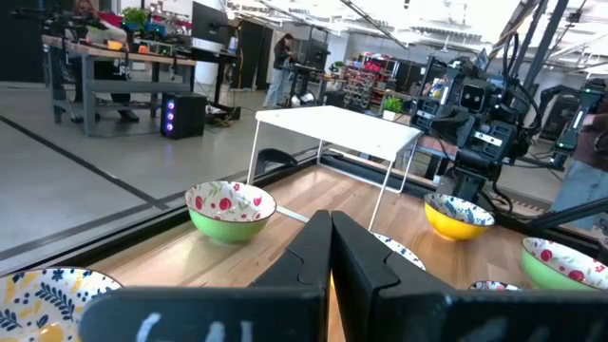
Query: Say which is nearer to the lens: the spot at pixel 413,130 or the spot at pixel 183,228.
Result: the spot at pixel 183,228
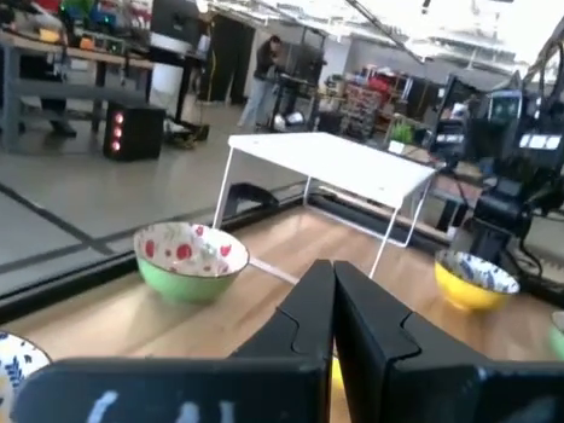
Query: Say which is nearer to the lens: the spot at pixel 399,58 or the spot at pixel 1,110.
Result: the spot at pixel 1,110
